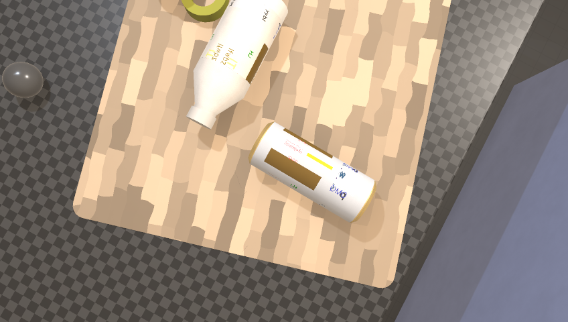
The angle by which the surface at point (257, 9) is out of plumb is 77°.
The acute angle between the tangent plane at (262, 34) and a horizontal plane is 47°.
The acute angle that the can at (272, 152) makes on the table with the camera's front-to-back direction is 59°.
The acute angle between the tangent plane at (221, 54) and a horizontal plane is 9°.
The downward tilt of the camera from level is 85°.
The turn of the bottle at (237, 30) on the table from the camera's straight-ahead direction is 27°.
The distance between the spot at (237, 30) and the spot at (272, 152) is 131 millimeters.
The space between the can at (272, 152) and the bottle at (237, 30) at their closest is 40 millimeters.
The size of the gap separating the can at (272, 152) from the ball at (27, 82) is 250 millimeters.
